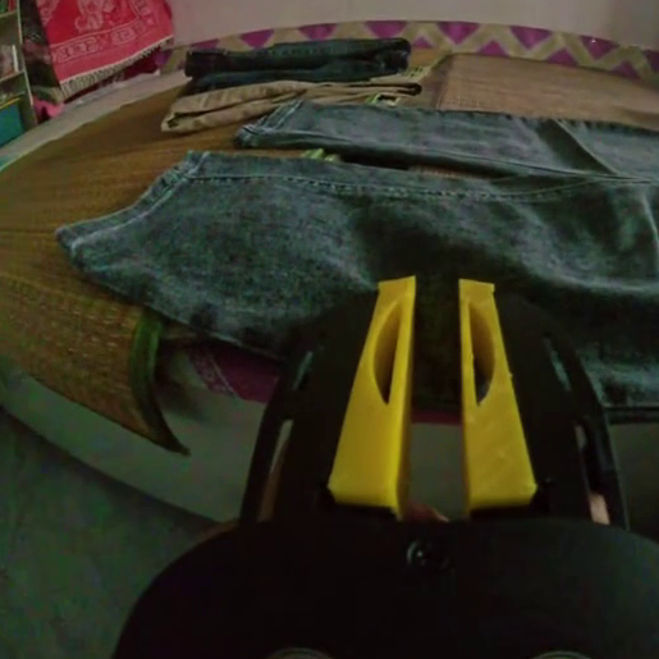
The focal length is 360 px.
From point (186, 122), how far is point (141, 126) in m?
0.265

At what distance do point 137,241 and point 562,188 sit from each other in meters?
0.371

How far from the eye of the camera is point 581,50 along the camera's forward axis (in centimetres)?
131.7

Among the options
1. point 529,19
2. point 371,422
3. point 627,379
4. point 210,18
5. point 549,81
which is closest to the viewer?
point 371,422

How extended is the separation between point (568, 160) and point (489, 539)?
0.484 metres

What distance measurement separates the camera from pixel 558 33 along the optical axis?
1.320m

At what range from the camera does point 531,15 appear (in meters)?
1.323

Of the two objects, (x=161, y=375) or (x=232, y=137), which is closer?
(x=161, y=375)

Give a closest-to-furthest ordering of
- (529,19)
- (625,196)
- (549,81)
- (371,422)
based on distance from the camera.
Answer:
(371,422) < (625,196) < (549,81) < (529,19)

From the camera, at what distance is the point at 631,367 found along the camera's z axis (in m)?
0.154

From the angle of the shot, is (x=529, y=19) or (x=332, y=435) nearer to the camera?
(x=332, y=435)

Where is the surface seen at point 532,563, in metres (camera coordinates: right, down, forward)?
(0.028, 0.038, 0.044)

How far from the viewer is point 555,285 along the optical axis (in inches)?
7.60

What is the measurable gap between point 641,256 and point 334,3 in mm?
2478

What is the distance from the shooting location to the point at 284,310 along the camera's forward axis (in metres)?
0.217

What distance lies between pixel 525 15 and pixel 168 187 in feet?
7.402

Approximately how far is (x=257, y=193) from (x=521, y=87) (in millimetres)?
863

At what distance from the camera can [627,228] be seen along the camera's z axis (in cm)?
21.8

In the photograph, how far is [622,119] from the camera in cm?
49.2

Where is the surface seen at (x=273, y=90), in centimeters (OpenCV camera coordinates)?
(-12.2, -39.8, 54.8)

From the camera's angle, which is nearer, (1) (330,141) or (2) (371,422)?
(2) (371,422)

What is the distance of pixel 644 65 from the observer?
117.7 centimetres

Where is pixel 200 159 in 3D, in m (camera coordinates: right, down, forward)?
(-0.150, -0.174, 0.365)
